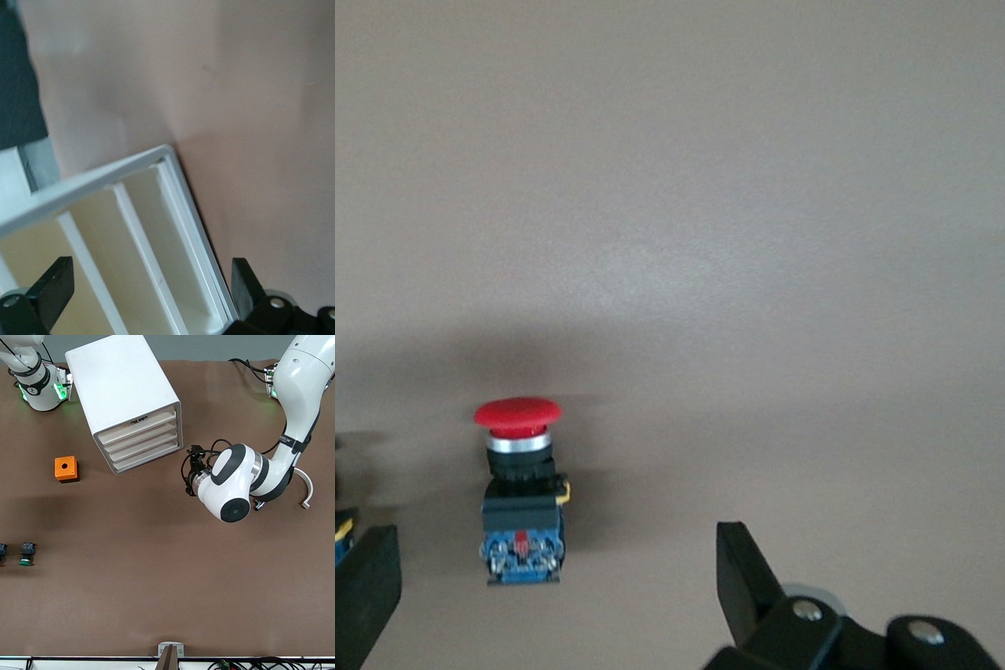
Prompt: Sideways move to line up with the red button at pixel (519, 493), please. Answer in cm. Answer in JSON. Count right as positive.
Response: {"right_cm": -2.1}

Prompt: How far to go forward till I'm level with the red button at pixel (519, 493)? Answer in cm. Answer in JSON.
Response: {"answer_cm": 7.6}

